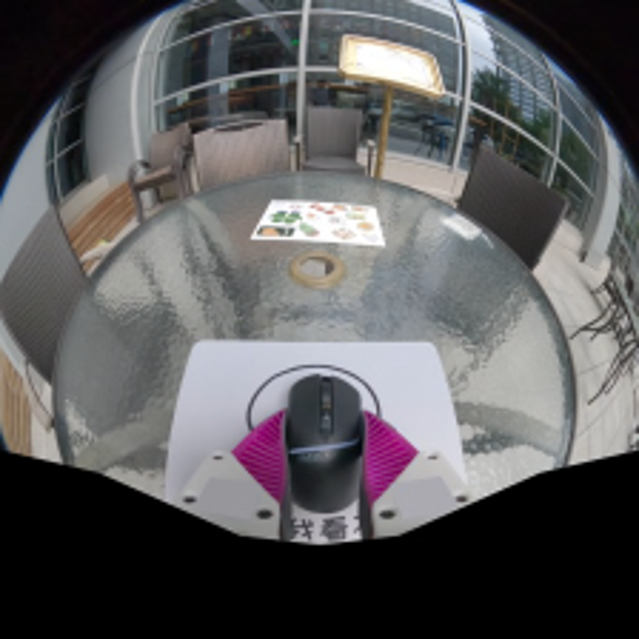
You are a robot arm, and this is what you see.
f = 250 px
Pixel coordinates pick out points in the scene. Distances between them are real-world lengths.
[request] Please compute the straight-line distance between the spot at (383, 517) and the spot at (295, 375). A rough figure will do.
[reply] Best guess: 181 millimetres.
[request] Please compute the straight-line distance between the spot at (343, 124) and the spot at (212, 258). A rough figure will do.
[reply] Best guess: 2277 millimetres.
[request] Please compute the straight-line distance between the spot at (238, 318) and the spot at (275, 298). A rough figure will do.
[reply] Best guess: 52 millimetres.
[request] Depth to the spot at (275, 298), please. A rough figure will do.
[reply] Approximately 302 millimetres.
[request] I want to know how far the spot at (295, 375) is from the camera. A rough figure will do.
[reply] Roughly 235 millimetres from the viewpoint.
